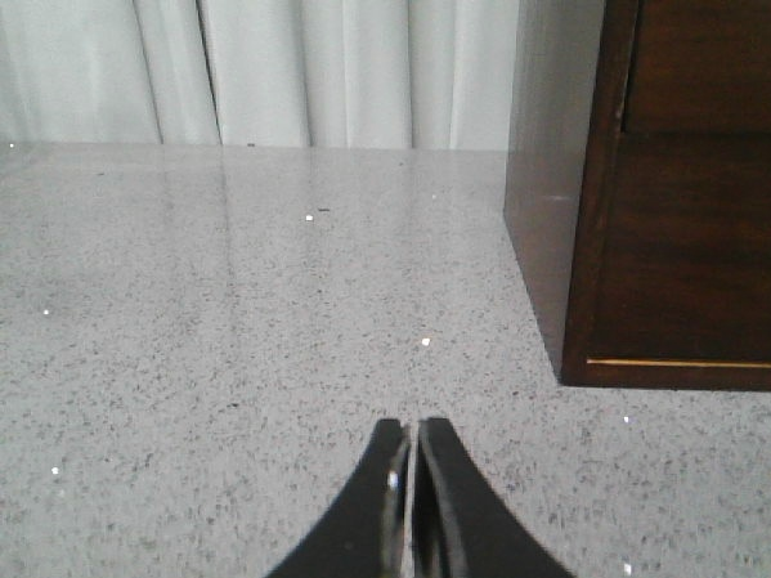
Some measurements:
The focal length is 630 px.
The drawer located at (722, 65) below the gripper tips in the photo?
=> Nope
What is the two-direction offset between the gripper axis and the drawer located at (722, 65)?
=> 0.117 m to the right / 0.064 m up
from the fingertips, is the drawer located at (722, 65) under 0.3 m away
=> Yep
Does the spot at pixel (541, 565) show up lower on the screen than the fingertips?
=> Yep
